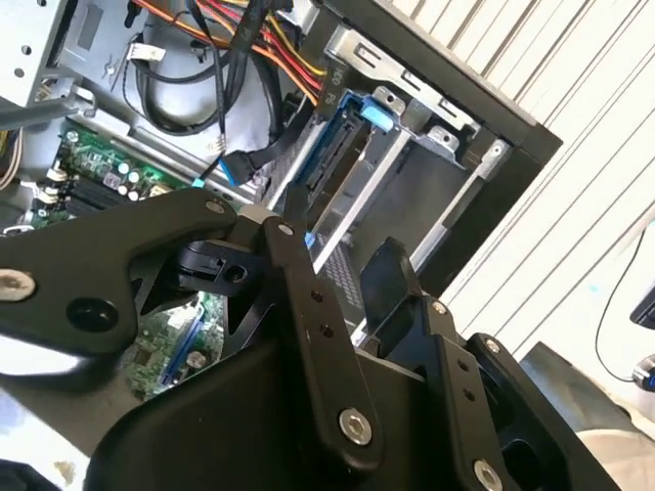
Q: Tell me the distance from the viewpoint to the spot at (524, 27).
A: approx. 33.5 cm
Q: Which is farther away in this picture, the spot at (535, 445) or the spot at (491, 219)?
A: the spot at (491, 219)
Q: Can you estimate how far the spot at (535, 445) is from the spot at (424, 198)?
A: approx. 19.4 cm
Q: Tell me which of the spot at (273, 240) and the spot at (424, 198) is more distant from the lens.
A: the spot at (424, 198)
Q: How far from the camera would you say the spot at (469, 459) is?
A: approx. 6.8 cm
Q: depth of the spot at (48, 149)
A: approx. 32.5 cm
